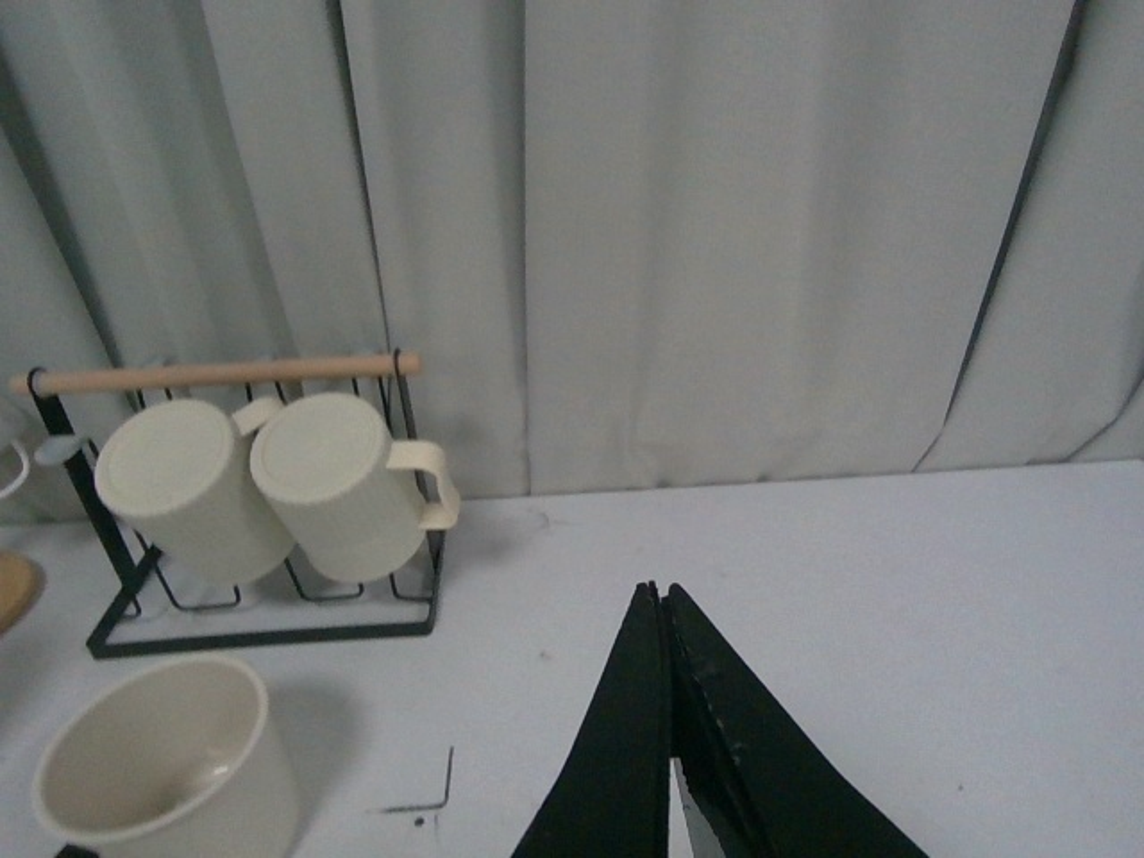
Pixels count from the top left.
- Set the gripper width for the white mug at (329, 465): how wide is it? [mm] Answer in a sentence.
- The true width of the white mug at (329, 465) is 79 millimeters.
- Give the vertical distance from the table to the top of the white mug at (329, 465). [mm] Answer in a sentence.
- The top of the white mug at (329, 465) is 170 millimeters above the table.
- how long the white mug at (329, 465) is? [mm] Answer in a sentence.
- The actual length of the white mug at (329, 465) is close to 116 millimeters.
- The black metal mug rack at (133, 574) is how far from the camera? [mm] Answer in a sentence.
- The distance from the camera to the black metal mug rack at (133, 574) is 506 millimeters.
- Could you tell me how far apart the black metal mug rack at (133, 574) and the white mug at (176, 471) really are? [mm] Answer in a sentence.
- Taking depth into account, the black metal mug rack at (133, 574) and the white mug at (176, 471) are 183 millimeters apart.
